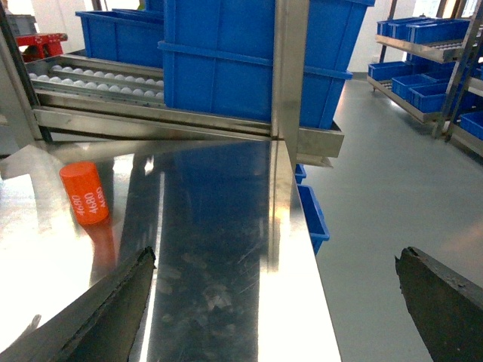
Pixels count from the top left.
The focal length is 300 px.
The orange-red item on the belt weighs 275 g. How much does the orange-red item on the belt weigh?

275 g

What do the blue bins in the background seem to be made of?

They look like they are made of plastic.

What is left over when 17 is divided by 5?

The remainder is 2.

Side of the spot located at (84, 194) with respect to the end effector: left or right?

Left

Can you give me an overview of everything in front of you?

A dark, shiny surface like a conveyor belt runs ahead of me, with an orange-red item standing on its left side. Behind it are large blue containers and metal racks, with more blue bins to the right over a grey floor. Two dark gripper fingers show at the lower left and right of my view.

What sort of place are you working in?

It looks like a warehouse or an industrial sorting area.

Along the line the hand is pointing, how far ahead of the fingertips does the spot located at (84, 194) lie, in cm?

28.1 cm

